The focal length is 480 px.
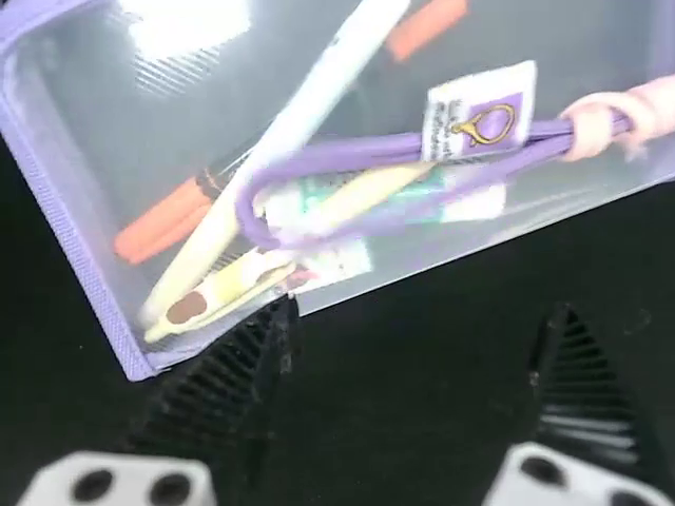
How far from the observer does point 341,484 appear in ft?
0.772

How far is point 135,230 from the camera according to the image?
7.19 inches

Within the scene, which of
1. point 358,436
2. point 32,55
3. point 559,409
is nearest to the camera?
point 559,409

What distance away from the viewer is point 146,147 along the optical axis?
0.173 metres

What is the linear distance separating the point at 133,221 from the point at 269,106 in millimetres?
68

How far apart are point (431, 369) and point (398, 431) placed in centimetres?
3.6

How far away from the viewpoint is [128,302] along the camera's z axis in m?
0.192

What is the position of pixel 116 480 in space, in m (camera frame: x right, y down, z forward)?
(-0.033, 0.036, 0.074)

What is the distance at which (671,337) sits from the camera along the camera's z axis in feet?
0.724

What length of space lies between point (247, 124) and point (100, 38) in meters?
0.055

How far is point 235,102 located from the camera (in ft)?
0.560

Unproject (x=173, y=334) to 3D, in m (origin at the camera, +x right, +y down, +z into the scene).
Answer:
(-0.065, 0.036, 0.198)

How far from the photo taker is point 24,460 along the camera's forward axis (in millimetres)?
215

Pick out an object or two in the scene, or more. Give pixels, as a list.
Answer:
- white tag (475,116)
- white pen (285,137)

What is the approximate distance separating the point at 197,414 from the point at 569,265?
17.4 centimetres

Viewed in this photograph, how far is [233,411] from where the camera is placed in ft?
0.320

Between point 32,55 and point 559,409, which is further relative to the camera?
point 32,55

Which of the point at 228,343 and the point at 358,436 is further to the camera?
the point at 358,436
